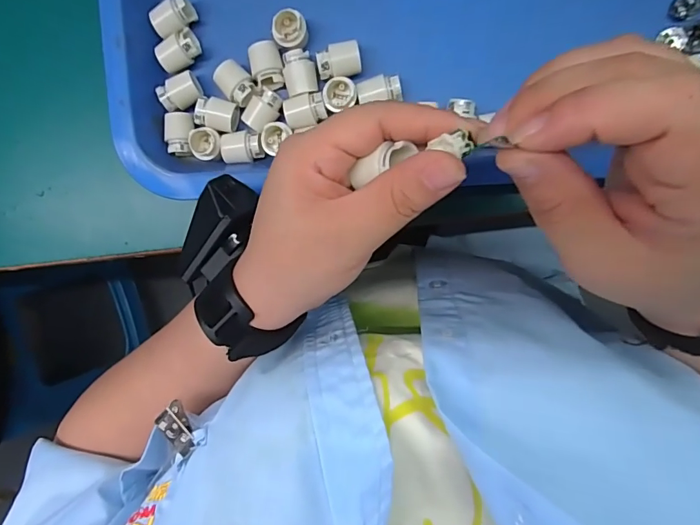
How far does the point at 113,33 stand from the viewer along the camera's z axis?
0.274 metres

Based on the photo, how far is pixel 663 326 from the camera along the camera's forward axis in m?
0.218

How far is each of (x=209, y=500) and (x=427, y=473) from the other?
0.091 meters

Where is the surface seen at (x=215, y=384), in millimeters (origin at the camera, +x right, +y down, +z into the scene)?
(-80, 72, 257)

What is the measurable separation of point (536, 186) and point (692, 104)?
44mm

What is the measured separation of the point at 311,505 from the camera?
6.81 inches

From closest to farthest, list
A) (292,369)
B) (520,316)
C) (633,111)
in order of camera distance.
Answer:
(633,111) → (292,369) → (520,316)

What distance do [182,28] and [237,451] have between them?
0.877ft

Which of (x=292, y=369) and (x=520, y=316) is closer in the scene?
(x=292, y=369)

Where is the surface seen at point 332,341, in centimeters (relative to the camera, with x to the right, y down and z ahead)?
(-1.0, 4.2, 24.0)

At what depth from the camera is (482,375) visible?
0.210 m

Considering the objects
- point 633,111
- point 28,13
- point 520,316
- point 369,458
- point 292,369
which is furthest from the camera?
point 28,13

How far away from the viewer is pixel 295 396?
8.02 inches

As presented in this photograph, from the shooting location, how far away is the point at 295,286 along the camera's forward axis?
0.200 meters

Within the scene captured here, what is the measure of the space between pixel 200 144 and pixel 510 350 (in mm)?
230

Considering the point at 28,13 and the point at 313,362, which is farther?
the point at 28,13

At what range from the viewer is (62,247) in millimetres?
593

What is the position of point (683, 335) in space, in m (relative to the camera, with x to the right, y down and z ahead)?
(0.146, 0.032, 0.216)

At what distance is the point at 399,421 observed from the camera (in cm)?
19.6

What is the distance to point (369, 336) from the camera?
24.4 cm

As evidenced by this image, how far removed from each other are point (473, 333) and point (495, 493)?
3.49 inches

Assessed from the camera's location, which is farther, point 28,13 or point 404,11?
point 28,13

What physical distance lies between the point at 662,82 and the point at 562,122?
24 millimetres
